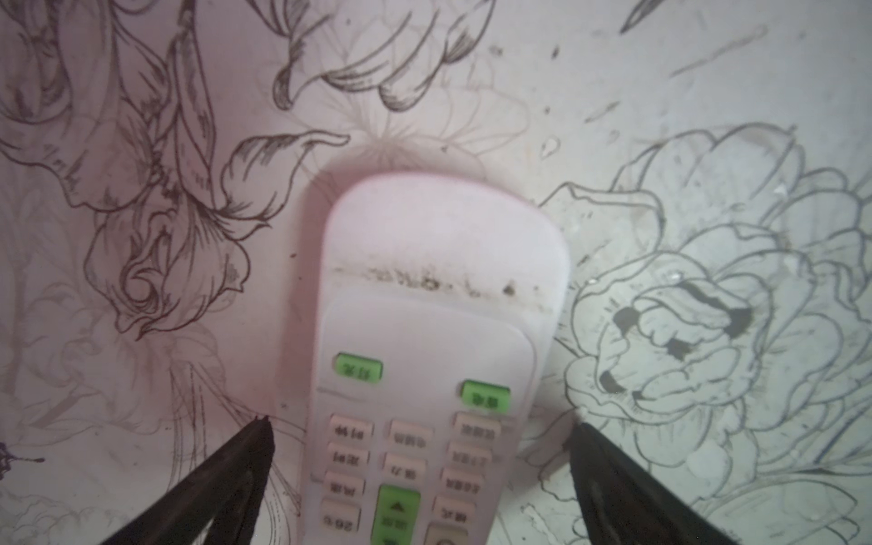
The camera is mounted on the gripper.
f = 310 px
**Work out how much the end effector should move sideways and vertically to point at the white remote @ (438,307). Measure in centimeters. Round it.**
Right: 1 cm, up: 5 cm

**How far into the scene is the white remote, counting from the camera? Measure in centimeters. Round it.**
7 cm

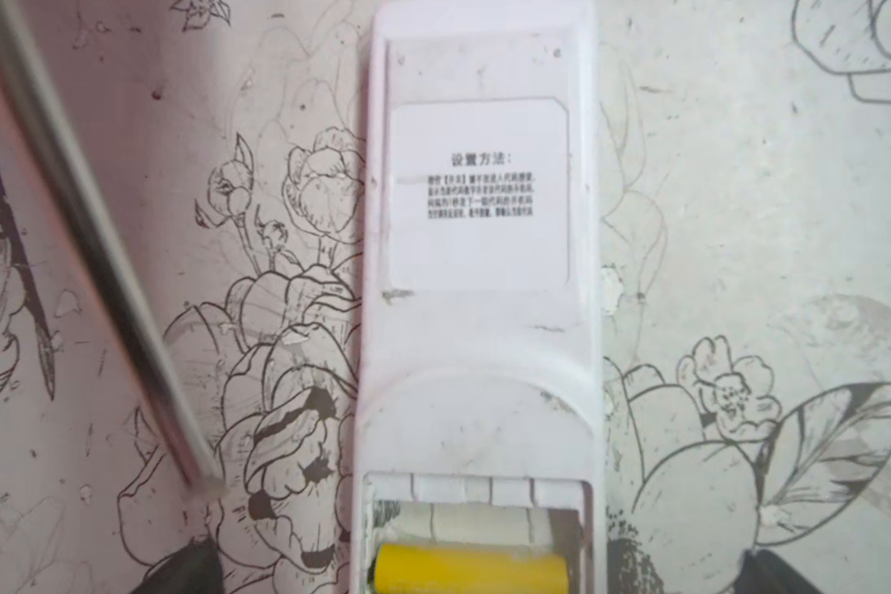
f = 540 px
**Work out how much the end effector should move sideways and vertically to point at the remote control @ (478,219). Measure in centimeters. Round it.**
Right: 0 cm, up: 4 cm

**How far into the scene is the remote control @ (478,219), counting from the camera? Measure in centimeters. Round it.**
13 cm

